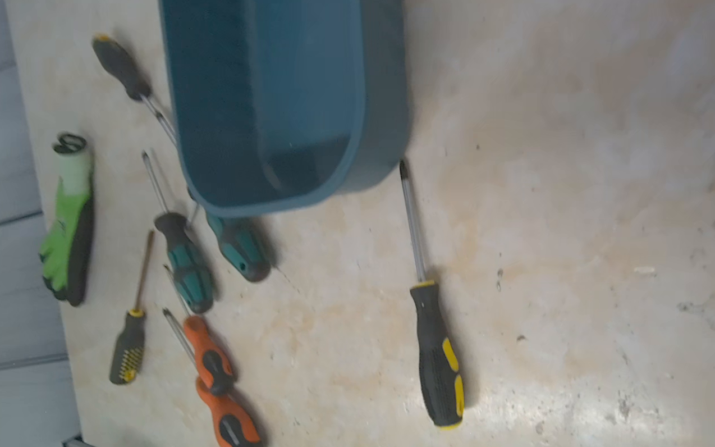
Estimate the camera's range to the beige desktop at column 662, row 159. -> 6.3 inches
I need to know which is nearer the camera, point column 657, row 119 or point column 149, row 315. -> point column 657, row 119
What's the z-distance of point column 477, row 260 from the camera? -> 8.6 inches
